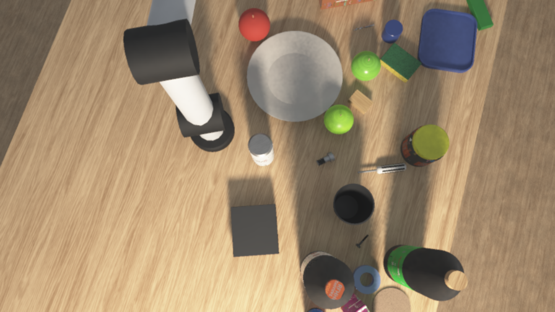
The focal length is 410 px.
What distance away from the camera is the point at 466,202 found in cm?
190.8

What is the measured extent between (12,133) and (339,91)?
5.770 feet

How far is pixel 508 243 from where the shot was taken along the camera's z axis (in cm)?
187.2

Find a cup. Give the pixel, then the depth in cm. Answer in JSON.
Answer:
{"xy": [353, 204], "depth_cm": 97.4}

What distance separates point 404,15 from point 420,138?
0.363 m

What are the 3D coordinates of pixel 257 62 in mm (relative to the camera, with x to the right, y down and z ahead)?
(-50, -235, 1026)

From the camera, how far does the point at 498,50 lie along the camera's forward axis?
2.035 meters

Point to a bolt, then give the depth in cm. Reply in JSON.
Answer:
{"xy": [326, 159], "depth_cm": 97.8}

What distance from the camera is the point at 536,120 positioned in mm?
1970

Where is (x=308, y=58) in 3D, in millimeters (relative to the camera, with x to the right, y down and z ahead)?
(79, -247, 1040)

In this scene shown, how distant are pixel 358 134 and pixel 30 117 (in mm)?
822

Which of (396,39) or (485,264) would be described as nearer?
(396,39)

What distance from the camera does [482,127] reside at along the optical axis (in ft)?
6.458

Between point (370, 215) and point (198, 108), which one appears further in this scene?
point (370, 215)

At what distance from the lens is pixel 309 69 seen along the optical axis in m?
1.035

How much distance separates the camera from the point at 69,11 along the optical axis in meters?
1.078

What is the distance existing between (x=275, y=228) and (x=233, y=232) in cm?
9.5

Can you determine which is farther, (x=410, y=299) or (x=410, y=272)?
(x=410, y=299)

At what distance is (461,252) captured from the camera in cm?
186.9

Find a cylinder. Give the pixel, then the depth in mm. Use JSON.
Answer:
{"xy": [392, 31], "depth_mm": 1009}

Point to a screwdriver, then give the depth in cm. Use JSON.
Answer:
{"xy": [388, 168], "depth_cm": 97.3}
